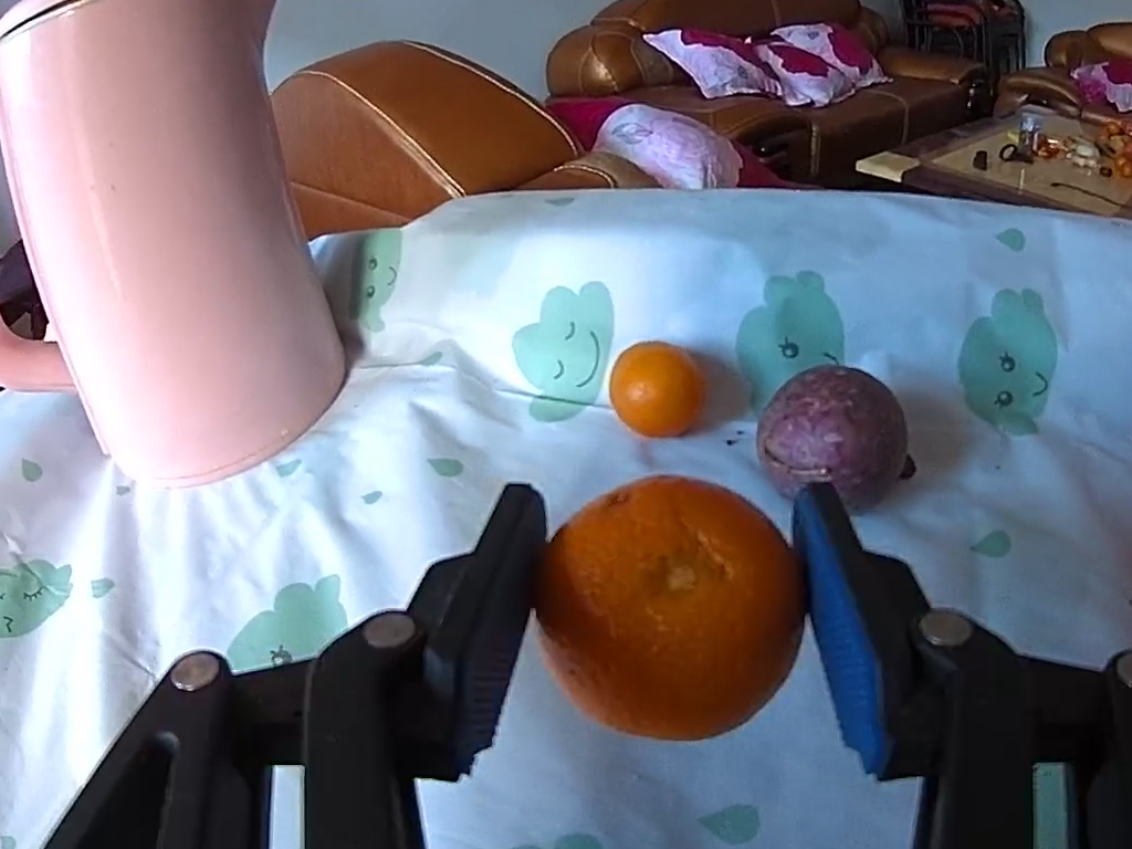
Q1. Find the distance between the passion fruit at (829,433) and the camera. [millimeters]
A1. 206

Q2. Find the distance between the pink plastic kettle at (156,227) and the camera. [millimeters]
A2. 198

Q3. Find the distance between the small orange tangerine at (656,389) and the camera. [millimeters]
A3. 247

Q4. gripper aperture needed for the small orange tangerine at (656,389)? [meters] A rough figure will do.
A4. 0.04

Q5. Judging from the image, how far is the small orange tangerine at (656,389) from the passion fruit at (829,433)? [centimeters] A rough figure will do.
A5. 7

